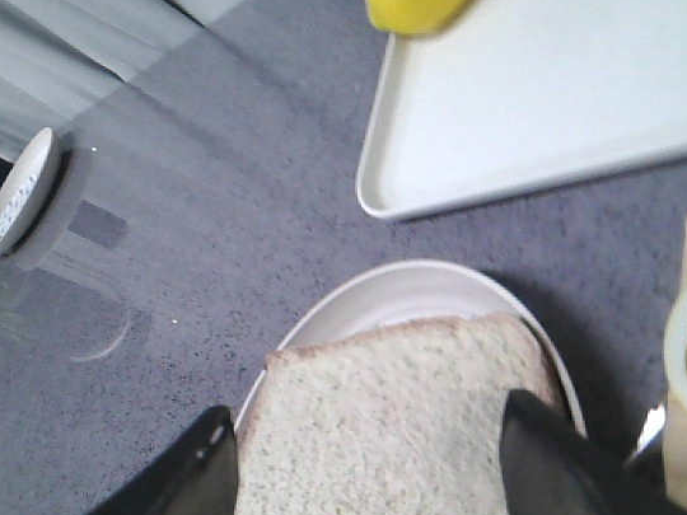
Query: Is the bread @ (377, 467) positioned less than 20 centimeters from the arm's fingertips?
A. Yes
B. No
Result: A
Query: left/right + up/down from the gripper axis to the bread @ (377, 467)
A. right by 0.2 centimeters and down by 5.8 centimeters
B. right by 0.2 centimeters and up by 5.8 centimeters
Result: A
